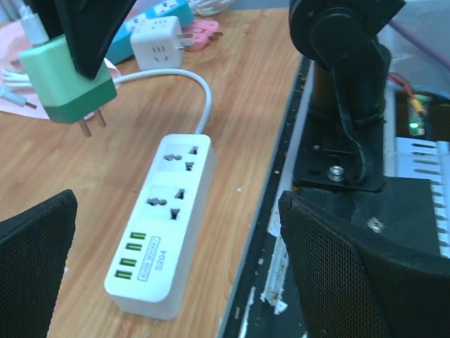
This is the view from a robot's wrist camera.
**When the green plug and the power strip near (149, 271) are slid together sideways, which edge of the green plug makes contact, right or left?**
Right

**If the robot visits the power strip first and then the green plug, which way does it travel between them, left or right?**
Left

